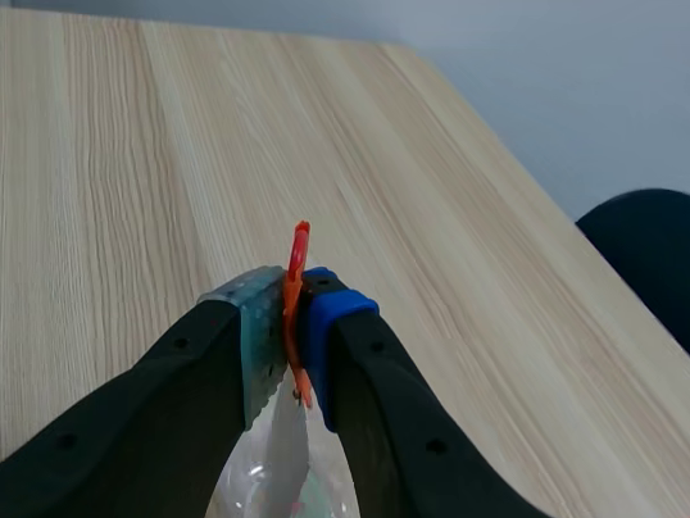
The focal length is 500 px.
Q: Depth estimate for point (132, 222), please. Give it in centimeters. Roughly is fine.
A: Roughly 38 centimeters.
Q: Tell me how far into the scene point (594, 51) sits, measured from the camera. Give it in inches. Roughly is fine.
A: Roughly 27 inches.
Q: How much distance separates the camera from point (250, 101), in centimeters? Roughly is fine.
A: Roughly 53 centimeters.
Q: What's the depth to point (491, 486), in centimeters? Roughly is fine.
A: Roughly 6 centimeters.
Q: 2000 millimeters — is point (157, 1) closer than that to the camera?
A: Yes.
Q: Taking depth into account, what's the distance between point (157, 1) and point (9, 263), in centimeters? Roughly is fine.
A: Roughly 60 centimeters.
